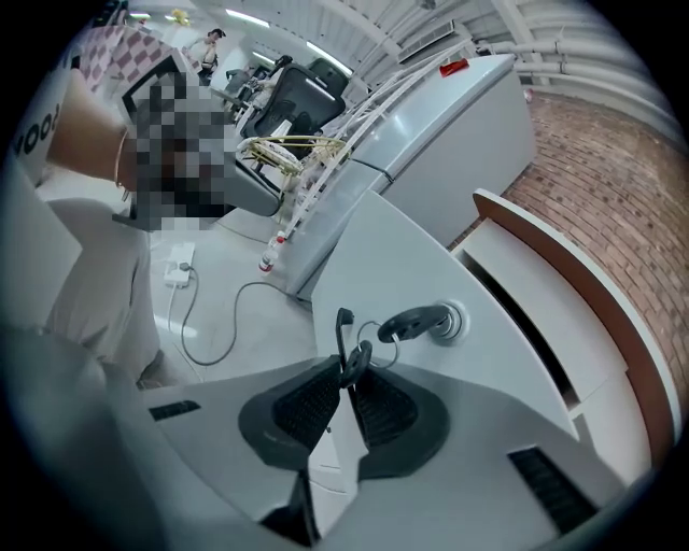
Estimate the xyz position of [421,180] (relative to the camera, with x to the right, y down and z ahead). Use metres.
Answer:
(0.268, -0.346, 0.503)

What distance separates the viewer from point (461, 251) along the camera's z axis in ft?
0.870

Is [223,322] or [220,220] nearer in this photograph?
[223,322]

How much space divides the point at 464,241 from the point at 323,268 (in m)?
0.539

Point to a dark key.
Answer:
(427, 321)

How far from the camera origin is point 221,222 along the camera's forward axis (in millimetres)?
790

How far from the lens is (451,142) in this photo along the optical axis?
1.348 ft

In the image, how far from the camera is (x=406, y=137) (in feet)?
1.411

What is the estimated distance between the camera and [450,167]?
478mm

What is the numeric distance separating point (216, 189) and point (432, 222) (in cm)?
74.2

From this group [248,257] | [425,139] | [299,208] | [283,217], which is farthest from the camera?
[283,217]

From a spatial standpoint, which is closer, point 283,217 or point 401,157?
point 401,157

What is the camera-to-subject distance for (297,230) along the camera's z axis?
104.7 centimetres

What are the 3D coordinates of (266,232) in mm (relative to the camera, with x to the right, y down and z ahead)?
(-551, -297, 1023)

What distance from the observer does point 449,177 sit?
0.504 meters

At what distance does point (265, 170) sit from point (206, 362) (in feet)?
6.670

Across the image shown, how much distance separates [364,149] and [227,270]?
0.872 m

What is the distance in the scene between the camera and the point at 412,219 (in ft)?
2.018
